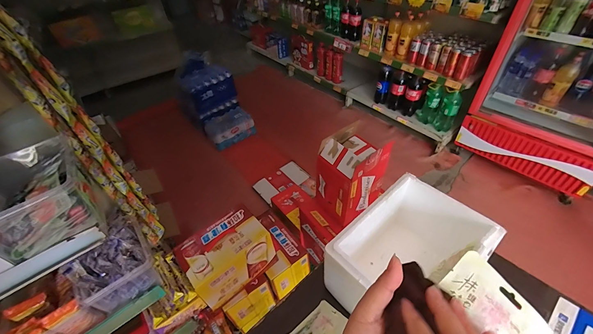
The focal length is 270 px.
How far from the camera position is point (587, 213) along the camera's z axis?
1.381m

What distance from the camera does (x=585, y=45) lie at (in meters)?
1.211

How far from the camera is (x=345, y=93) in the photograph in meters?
2.237

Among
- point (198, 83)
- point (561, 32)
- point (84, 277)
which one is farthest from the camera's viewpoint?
point (198, 83)

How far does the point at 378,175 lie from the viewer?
1001 mm

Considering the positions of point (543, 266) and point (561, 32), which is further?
point (543, 266)

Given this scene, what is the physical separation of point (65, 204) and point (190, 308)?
20.33 inches

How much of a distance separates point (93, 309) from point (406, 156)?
182.5 centimetres

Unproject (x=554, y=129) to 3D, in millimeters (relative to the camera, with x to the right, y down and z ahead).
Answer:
(1337, -197, 1411)

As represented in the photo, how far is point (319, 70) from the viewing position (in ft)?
7.818

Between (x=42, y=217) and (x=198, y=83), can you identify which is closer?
(x=42, y=217)

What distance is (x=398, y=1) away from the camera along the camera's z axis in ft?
5.260

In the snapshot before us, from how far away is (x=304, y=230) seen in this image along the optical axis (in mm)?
1253

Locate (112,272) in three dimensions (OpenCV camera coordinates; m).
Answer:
(-0.425, 0.243, 0.630)

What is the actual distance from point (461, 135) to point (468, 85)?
0.947 ft

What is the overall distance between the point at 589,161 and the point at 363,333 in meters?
1.716

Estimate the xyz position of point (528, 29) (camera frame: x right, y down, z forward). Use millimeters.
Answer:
(1118, -663, 1311)

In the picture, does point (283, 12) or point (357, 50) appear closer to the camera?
point (357, 50)

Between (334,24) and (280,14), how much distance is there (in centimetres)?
59.7

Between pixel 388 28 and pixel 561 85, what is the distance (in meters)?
0.972

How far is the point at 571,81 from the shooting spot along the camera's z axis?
4.325 feet

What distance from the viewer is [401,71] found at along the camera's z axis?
179.9cm

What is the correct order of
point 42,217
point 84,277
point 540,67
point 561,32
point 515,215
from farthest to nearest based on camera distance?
point 515,215, point 540,67, point 561,32, point 84,277, point 42,217
